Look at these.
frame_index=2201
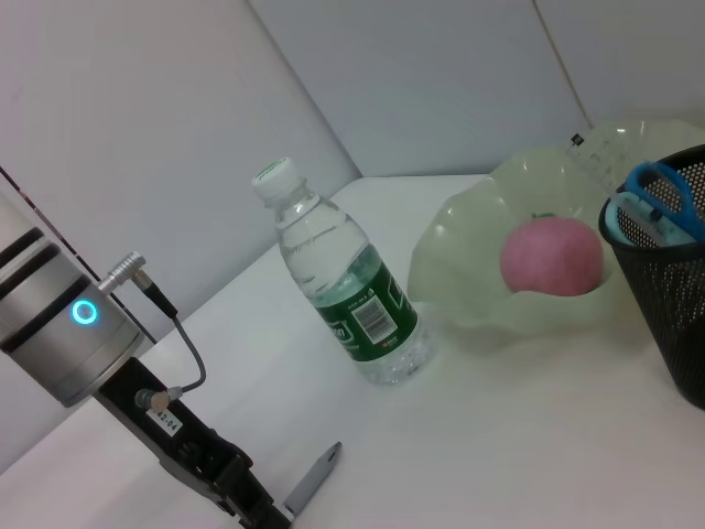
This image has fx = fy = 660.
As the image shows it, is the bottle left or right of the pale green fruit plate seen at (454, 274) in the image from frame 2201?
Left.
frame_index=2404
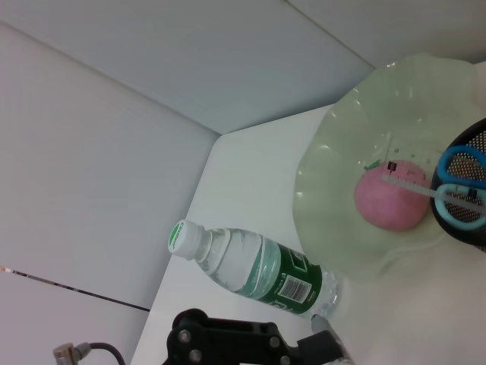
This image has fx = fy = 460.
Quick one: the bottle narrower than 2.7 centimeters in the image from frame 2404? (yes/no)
No.
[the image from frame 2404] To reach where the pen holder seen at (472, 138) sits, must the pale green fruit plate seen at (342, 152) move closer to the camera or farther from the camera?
Closer.
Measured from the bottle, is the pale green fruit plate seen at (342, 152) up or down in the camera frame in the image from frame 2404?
Up.
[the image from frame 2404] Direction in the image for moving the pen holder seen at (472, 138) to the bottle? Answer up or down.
Down.
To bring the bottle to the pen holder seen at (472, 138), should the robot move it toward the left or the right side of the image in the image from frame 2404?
Right.
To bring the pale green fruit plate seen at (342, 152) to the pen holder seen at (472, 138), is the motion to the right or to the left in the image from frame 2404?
Right.
